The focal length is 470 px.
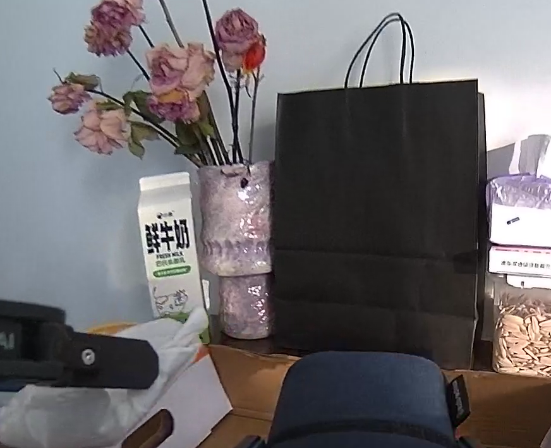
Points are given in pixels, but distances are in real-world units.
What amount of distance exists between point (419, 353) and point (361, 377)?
1.365ft

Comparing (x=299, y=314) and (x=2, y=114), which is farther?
(x=2, y=114)

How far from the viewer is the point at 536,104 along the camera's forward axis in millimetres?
514

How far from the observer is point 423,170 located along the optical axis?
19.56 inches

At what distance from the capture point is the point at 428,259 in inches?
19.65

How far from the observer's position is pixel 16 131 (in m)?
1.079

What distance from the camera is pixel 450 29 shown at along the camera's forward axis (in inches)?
21.90

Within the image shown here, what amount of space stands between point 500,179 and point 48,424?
0.430 m

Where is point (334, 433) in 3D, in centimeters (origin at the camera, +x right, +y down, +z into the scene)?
(1.4, 5.3, 11.1)

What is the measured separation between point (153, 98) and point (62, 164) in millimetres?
557

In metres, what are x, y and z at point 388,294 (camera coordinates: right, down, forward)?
(0.131, 0.080, 0.527)

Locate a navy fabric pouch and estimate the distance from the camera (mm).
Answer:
(363, 435), 109 mm

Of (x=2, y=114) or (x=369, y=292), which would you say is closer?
(x=369, y=292)

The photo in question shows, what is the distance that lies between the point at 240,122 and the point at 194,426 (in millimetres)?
426

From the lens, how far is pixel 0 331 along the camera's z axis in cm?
10.4

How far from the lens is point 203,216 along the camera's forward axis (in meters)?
0.633

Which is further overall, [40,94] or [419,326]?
[40,94]

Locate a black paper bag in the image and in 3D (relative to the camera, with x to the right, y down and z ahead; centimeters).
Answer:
(378,212), at (11.6, -1.4, 53.0)

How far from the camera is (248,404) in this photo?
42.1 centimetres
